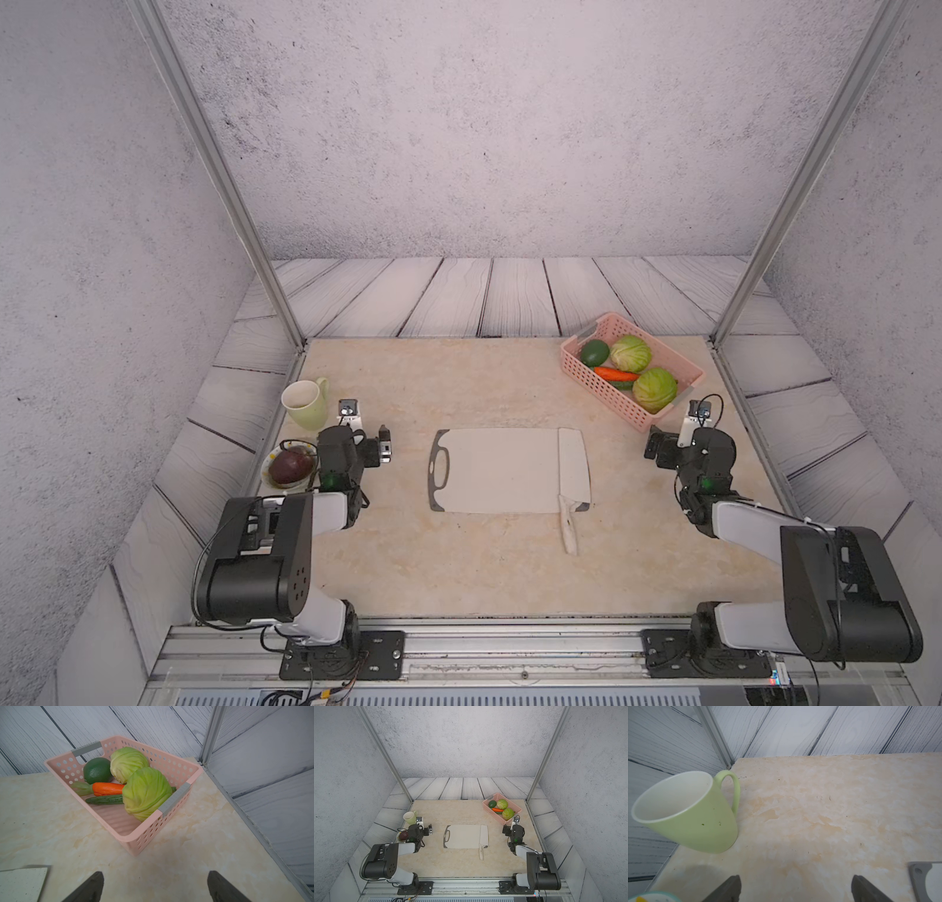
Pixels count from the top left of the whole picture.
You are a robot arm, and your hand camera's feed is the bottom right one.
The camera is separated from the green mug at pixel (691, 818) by 124 millimeters.
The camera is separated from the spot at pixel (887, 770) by 288 millimeters.
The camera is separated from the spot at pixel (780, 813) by 228 millimeters.
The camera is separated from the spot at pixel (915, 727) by 319 millimeters.
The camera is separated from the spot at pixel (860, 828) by 195 millimeters.
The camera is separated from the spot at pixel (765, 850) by 184 millimeters.
